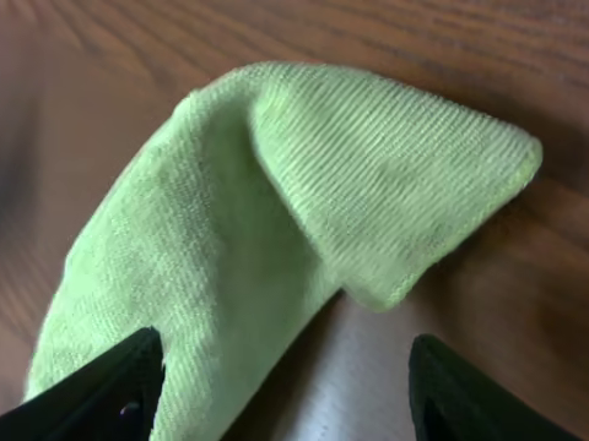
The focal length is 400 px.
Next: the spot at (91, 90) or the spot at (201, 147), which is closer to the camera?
the spot at (201, 147)
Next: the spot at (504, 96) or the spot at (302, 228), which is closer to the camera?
the spot at (302, 228)
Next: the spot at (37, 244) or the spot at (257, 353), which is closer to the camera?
the spot at (257, 353)
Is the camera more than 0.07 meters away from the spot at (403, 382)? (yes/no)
yes
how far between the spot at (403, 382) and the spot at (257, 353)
about 0.06 meters
